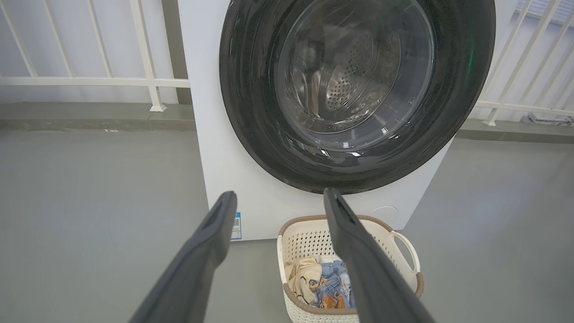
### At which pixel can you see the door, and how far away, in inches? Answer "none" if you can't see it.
(x=251, y=112), 15.3 in

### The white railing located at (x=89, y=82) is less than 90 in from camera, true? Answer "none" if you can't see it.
Yes.

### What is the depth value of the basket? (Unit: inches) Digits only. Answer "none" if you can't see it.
21.4

